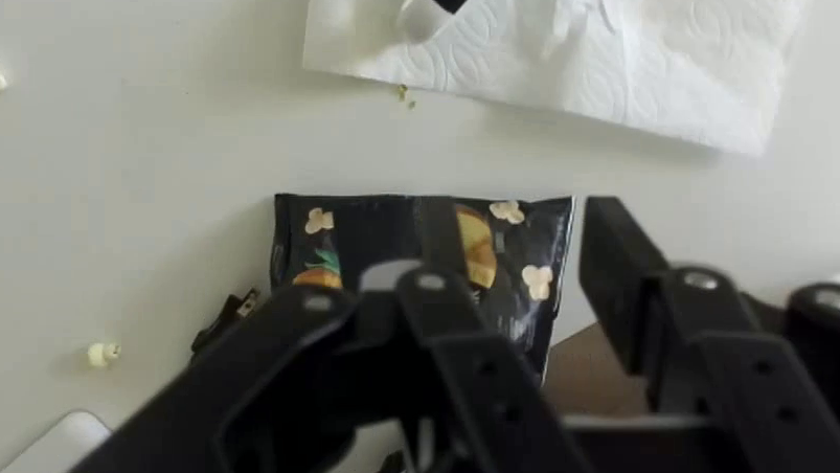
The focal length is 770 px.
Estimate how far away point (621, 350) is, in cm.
14.4
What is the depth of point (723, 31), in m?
0.431
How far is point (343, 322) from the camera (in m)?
0.117
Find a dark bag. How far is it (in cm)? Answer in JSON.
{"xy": [383, 229], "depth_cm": 43.9}
